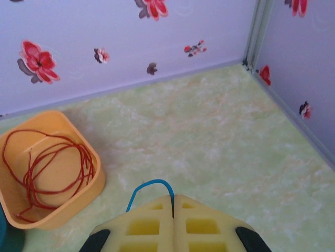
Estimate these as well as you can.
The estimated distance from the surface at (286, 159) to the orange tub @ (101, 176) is 36 cm.
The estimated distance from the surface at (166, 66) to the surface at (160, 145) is 27 cm.
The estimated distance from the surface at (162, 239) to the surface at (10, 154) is 52 cm.
